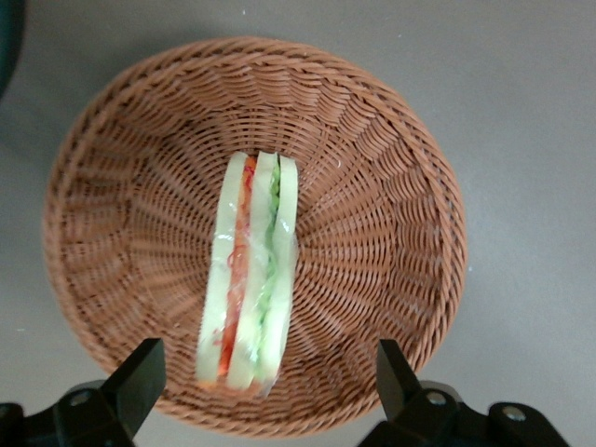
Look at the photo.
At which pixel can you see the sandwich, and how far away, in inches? column 250, row 279, 9.4 inches
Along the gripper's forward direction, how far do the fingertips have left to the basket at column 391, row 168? around 4.1 inches
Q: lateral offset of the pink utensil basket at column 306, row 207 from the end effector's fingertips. I don't see a pink utensil basket.
